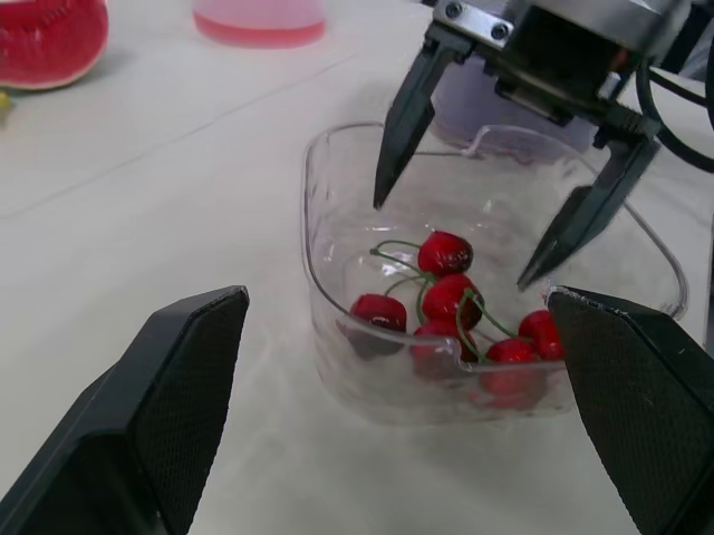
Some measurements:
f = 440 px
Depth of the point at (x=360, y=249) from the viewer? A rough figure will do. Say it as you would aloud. ten inches
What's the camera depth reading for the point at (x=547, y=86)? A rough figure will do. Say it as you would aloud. six inches
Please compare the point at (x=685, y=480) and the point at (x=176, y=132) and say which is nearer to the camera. the point at (x=685, y=480)
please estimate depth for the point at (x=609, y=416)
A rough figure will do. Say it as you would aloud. three inches
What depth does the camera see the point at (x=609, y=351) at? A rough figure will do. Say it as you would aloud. three inches
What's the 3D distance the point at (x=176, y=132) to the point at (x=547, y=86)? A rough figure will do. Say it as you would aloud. twelve inches
